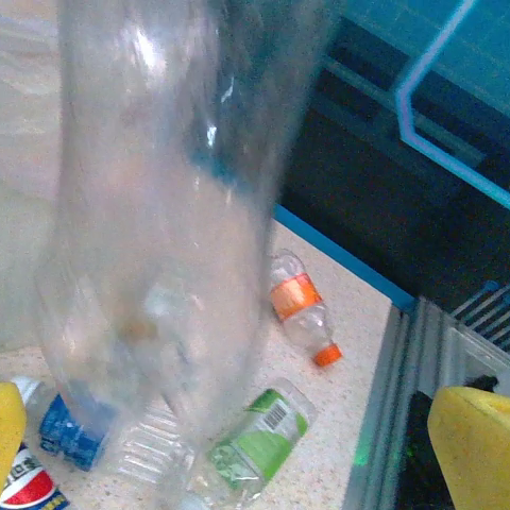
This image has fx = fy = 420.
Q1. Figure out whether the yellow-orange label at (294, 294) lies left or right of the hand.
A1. That's right.

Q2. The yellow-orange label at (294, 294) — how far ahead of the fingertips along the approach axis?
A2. Approx. 36.9 cm.

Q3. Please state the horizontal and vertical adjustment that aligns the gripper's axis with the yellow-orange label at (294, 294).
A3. You'd move 8.5 cm right and 20.5 cm down.

